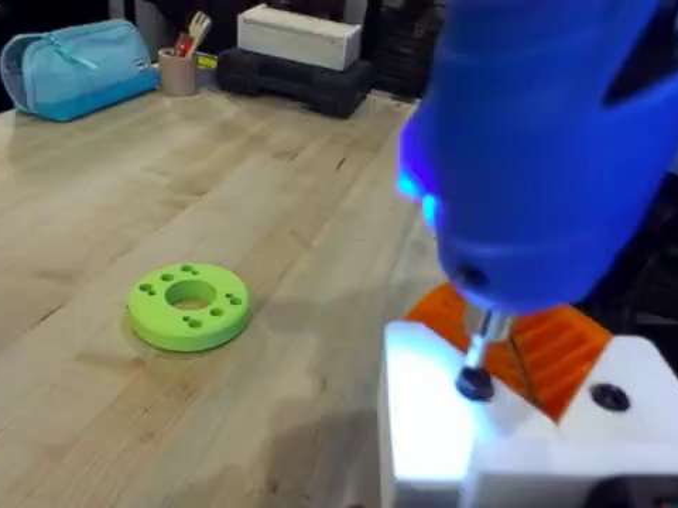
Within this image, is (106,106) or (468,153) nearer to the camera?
(468,153)

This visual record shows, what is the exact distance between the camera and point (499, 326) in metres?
0.12

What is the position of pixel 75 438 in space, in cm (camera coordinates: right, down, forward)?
(-15.2, 10.7, 30.4)

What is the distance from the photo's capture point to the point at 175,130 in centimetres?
69.3

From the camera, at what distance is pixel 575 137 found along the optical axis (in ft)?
0.33

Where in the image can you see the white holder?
[536, 438]

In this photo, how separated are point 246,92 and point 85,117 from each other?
256 millimetres

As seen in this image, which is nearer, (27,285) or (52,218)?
(27,285)

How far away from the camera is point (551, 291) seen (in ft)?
0.41

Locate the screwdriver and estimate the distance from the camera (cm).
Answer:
[550,157], 10.2 cm

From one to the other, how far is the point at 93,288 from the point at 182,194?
17.4cm

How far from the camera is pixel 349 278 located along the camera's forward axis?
0.47 m

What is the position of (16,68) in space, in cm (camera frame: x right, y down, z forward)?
(-37.6, -21.7, 62.1)

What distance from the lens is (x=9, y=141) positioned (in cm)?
59.9

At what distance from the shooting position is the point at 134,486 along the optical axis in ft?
0.93

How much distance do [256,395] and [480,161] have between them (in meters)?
0.28

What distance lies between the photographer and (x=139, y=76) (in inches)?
29.07

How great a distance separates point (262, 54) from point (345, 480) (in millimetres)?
716
